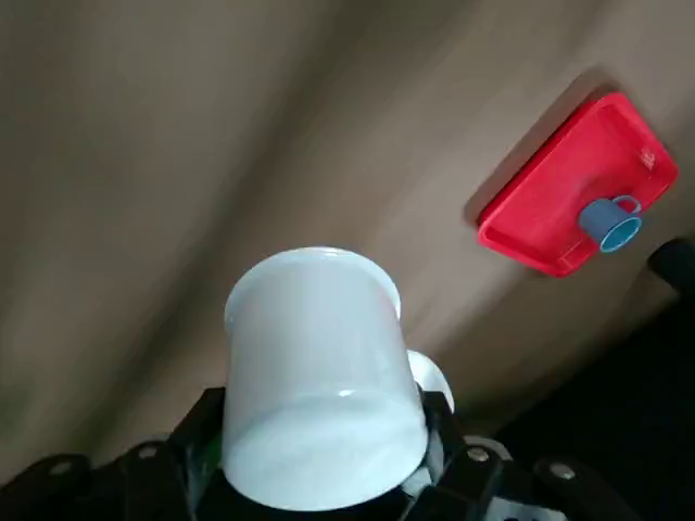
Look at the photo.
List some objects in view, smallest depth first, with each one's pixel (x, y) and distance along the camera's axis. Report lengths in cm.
1. red plastic tray: [604, 149]; 64.1 cm
2. blue mug: [611, 227]; 69.4 cm

